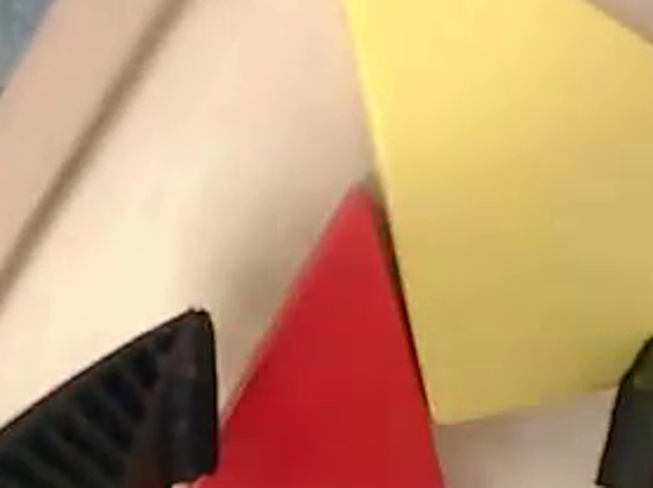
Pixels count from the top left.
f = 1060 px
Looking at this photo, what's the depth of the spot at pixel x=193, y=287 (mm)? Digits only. 130
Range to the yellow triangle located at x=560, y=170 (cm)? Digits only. 12
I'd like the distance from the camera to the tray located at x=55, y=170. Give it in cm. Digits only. 12
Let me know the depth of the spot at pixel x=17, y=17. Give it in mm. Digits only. 120
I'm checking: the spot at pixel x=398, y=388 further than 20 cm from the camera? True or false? False.
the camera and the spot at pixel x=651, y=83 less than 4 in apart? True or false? False.
